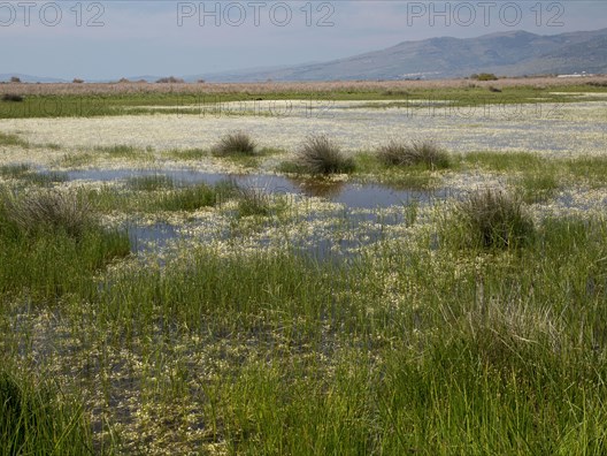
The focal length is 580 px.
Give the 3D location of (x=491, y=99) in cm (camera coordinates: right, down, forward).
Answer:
(1354, -924, 4240)

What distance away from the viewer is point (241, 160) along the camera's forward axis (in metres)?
15.1

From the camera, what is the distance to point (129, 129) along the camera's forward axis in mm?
23216

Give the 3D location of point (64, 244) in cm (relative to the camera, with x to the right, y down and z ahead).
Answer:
(-280, 20, 679)

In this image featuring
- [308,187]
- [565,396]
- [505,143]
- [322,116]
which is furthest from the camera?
[322,116]

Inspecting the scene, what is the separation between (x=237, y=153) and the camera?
15782 millimetres

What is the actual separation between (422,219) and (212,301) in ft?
13.9

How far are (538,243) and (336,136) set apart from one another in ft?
46.8

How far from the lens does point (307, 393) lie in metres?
3.50

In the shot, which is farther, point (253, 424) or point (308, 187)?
point (308, 187)

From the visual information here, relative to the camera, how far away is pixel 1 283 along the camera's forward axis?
581 centimetres

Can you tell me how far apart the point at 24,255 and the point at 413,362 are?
4652 mm

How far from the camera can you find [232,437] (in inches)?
133

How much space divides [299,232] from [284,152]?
28.8 ft

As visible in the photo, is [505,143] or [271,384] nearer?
[271,384]

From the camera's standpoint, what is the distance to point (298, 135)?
20.9 metres

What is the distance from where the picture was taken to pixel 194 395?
390 centimetres

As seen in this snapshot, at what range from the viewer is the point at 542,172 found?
12.1m

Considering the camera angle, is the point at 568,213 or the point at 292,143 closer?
the point at 568,213

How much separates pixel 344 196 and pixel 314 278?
18.3ft

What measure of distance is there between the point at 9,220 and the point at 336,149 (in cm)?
785

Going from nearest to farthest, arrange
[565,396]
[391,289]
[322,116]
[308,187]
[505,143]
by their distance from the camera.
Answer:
[565,396] → [391,289] → [308,187] → [505,143] → [322,116]

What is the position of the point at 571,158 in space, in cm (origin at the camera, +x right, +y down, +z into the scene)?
(636, -165, 1399)
